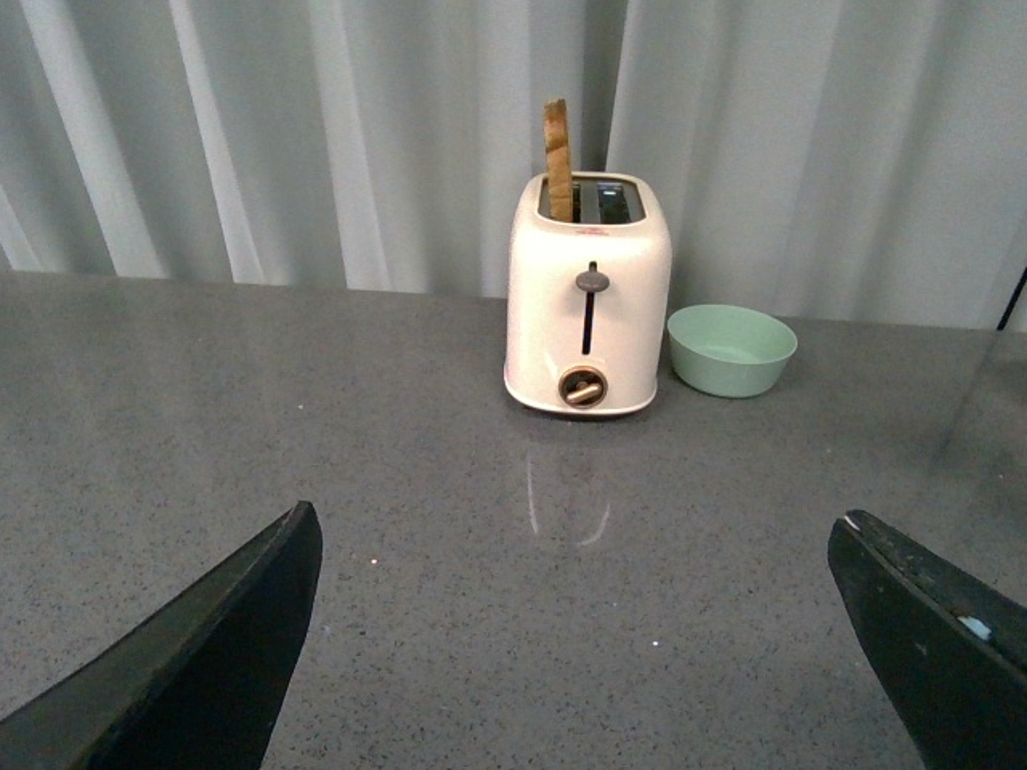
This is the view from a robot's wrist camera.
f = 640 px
How broad is the cream toaster at [589, 276]? Report lengths in meters.
0.122

